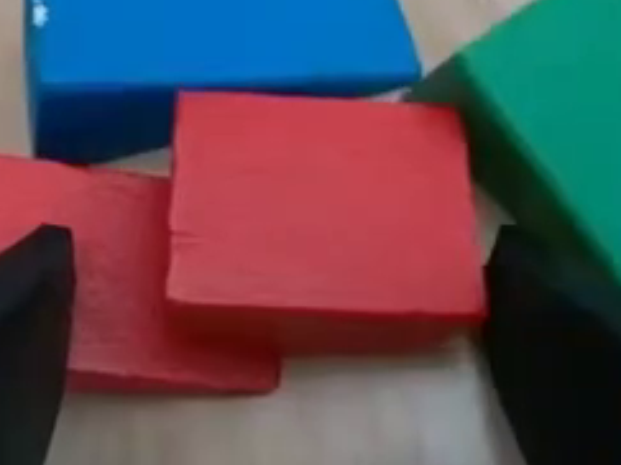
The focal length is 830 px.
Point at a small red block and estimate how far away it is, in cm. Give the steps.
Position in the image: (320, 215)
Edges: (166, 220), (475, 231)
Size in the image = sqrt((475 - 166)**2 + (231 - 220)**2) = 309 px
Physical size ~ 3.8 cm
Depth = focal length * physical size / size in the image = 830 * 3.8 / 309 = 10.2 cm
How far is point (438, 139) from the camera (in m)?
0.106
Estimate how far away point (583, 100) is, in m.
0.104
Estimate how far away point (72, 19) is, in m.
0.122
